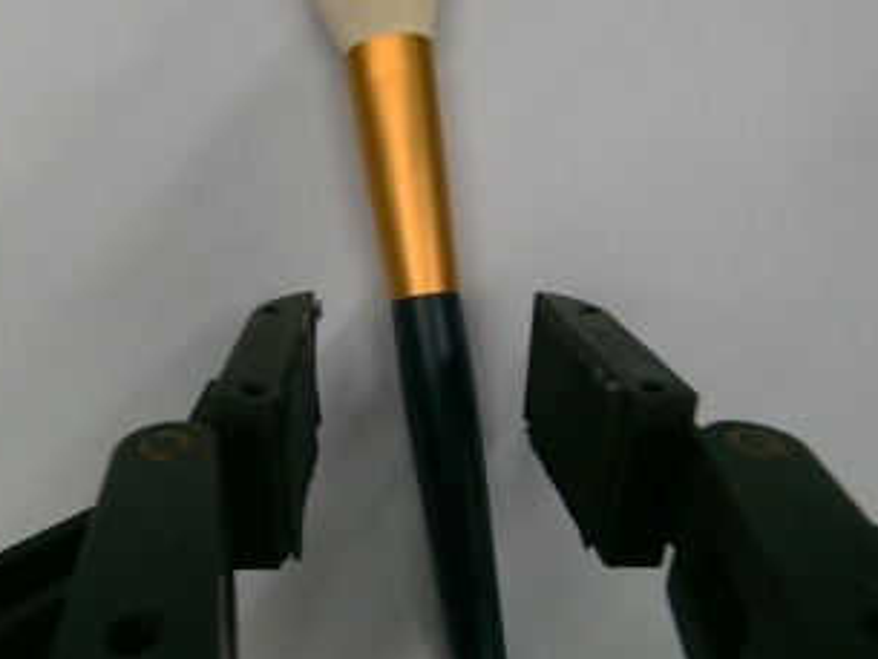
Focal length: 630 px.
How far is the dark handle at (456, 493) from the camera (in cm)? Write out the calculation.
Real size ≈ 1.0 cm
Opposite edges: (424, 498), (484, 490)
Size in the image = √((484 − 424)² + (498 − 490)²) = 61 px
Distance = focal length × real size / size in the image = 630 × 1.0 / 61 = 10.3 cm
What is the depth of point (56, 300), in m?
0.116
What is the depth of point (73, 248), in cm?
11.7
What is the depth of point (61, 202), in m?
0.117
